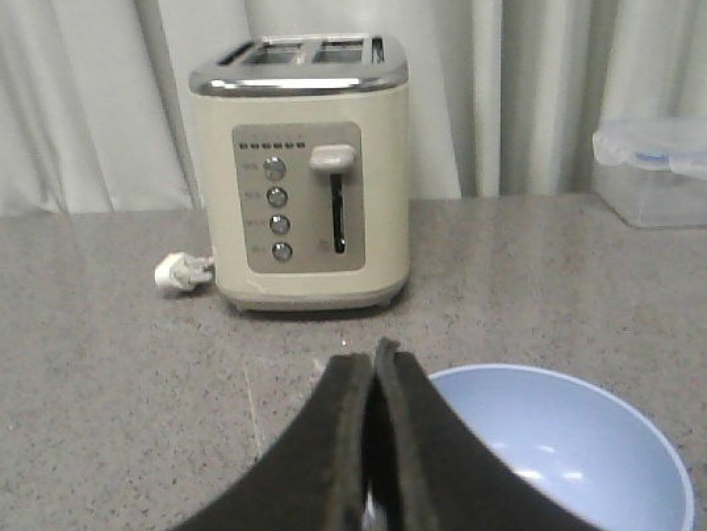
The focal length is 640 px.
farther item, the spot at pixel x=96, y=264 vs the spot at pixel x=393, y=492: the spot at pixel x=96, y=264
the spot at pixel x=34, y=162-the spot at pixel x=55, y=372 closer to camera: the spot at pixel x=55, y=372
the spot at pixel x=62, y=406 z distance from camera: 412 millimeters
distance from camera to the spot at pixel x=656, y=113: 674 millimeters
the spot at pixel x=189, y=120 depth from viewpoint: 655 millimeters
